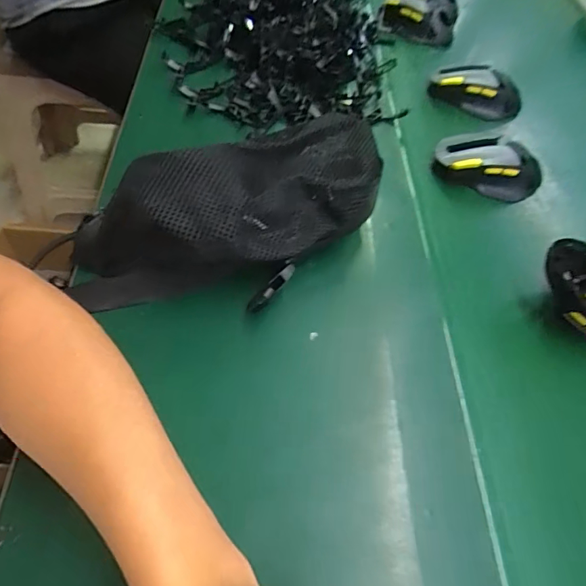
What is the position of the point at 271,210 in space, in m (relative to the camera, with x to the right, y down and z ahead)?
(-0.017, -0.064, 0.353)

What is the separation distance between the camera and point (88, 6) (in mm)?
774

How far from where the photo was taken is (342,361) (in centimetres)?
34.4

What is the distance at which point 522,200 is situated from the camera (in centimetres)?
48.2

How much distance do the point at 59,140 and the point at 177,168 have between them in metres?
1.28

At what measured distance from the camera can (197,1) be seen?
2.058 ft

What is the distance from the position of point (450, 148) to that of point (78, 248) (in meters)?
0.37

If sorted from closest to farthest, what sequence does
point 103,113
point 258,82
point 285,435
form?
point 285,435 → point 258,82 → point 103,113

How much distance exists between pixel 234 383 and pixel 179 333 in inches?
2.27

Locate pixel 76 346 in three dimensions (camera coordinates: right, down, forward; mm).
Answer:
(-124, 31, 263)

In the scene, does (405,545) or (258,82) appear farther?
(258,82)

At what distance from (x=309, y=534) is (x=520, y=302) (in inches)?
11.04

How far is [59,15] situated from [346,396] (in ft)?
2.77

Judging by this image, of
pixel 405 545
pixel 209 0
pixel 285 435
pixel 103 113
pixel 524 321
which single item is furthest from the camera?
pixel 103 113

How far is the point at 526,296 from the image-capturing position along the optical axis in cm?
42.3

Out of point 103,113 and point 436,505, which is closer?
point 436,505

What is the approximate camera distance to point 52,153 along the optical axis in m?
1.44

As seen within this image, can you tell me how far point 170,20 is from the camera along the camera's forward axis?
0.60 metres

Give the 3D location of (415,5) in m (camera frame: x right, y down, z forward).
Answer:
(0.172, -0.404, 0.642)

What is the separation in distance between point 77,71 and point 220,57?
470 millimetres

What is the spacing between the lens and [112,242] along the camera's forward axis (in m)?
0.35

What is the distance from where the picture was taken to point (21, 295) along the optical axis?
267 millimetres

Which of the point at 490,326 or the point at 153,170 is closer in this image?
the point at 153,170
